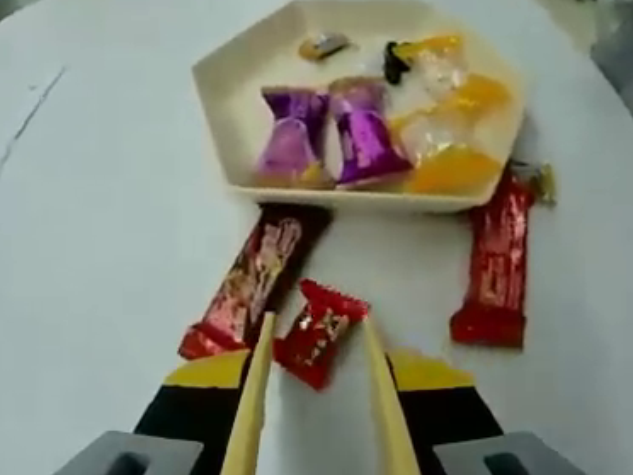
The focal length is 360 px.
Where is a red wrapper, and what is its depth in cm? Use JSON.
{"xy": [279, 244], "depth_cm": 16.5}
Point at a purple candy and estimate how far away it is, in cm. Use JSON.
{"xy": [371, 155], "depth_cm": 17.8}
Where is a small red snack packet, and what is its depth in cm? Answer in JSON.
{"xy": [307, 351], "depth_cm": 14.1}
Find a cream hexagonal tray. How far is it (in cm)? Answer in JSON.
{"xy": [257, 60], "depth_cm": 25.4}
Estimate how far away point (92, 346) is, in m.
0.154
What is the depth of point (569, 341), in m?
0.133
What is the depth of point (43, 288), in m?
0.175
